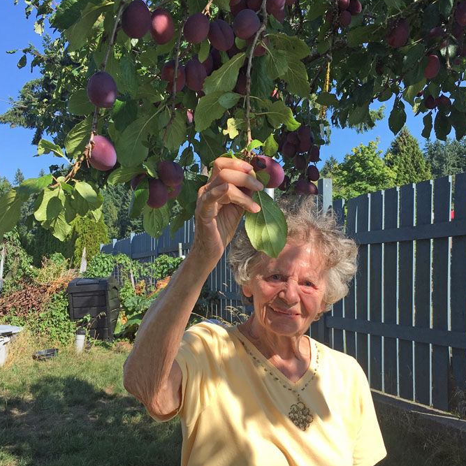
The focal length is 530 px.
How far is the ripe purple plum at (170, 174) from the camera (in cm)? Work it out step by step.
Edge pixels: (170, 160), (170, 187)
Real span ≈ 4.8 cm
Apparent span = 187 − 160 = 27 px
Depth = focal length × real span ÷ apparent span = 530 × 4.8 ÷ 27 = 94.2 cm
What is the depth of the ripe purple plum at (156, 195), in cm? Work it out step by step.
Edge pixels: (157, 178), (157, 209)
Real span ≈ 5.4 cm
Apparent span = 209 − 178 = 31 px
Depth = focal length × real span ÷ apparent span = 530 × 5.4 ÷ 31 = 92.3 cm
